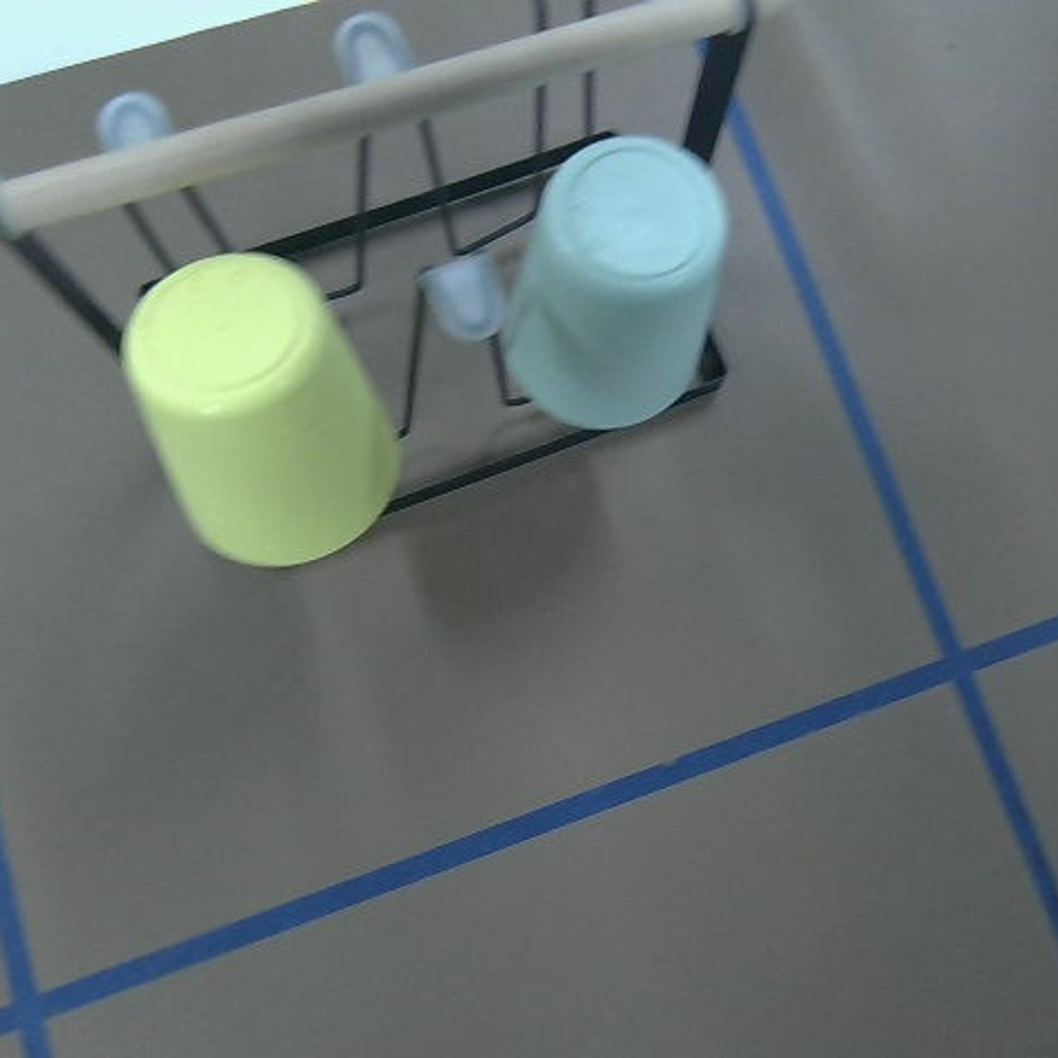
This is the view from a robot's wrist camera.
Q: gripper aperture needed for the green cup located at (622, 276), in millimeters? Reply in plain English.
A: Side to side, the width of the green cup located at (622, 276) is about 65 mm.
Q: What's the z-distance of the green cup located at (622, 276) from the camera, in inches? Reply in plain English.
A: The camera sees the green cup located at (622, 276) at a depth of 12.1 in.
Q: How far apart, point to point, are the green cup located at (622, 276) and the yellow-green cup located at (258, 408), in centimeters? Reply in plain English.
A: The real-world distance between the green cup located at (622, 276) and the yellow-green cup located at (258, 408) is approximately 11.4 cm.
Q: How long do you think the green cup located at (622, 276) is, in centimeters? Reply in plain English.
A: The estimated length of the green cup located at (622, 276) is 10.5 cm.
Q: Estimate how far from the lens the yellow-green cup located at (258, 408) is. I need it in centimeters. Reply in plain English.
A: The depth of the yellow-green cup located at (258, 408) is 29.4 cm.
